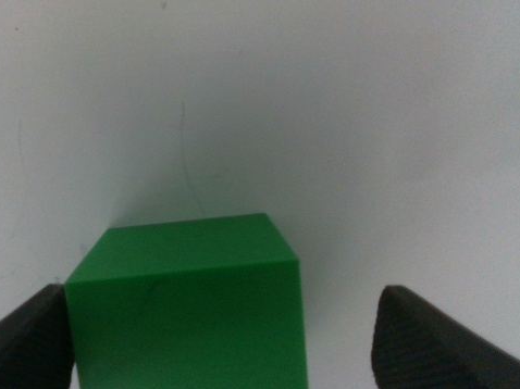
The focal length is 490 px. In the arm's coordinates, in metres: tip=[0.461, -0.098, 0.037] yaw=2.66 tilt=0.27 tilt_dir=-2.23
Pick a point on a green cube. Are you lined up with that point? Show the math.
Green cube: pixel (187, 301)
Going straight down, the gripper lands at: (220, 330)
Error right in the picture ≈ -0.007 m
Error up in the picture ≈ 0.012 m
Picture right, in the arm's axes = (cos(yaw), sin(yaw)) = (cos(2.66), sin(2.66)) = (-0.886, 0.463)
Picture up, in the arm's axes = (-sin(yaw), cos(yaw)) = (-0.463, -0.886)
Move = error right · picture right + error up · picture up = -0.007 · (-0.886, 0.463) + 0.012 · (-0.463, -0.886) = (0.001, -0.014) m
Target = tip + move = (0.461, -0.098) + (0.001, -0.014) = (0.462, -0.112) m
Length of the move = √(0.001² + (-0.014)²) = 0.014 m
Lined up (within 0.02 m)? 0.014 < 0.02, so yes
